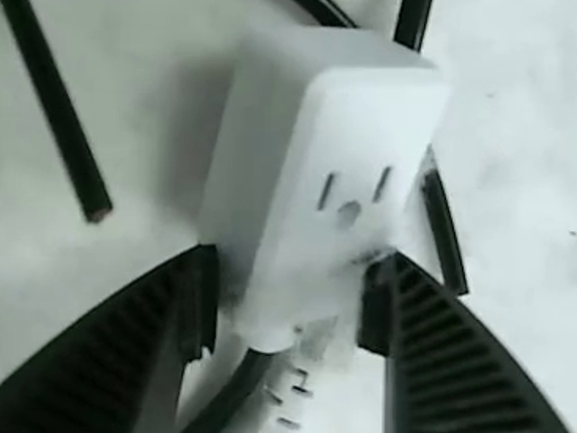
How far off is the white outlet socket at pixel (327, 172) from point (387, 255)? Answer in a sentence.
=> The distance from point (387, 255) to the white outlet socket at pixel (327, 172) is 24 millimetres.
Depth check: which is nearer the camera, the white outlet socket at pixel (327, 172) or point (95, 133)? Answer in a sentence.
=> Measured from the camera, the closer of the white outlet socket at pixel (327, 172) and point (95, 133) is the white outlet socket at pixel (327, 172).
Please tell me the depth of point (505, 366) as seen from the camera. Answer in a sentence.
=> The camera sees point (505, 366) at a depth of 100 millimetres.
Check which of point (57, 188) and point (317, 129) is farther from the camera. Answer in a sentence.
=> Of point (57, 188) and point (317, 129), the camera is farther from point (57, 188).
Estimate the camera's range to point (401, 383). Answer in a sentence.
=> Point (401, 383) lies at roughly 98 millimetres from the camera.
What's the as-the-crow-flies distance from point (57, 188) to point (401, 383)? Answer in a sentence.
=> Point (57, 188) and point (401, 383) are 77 millimetres apart.
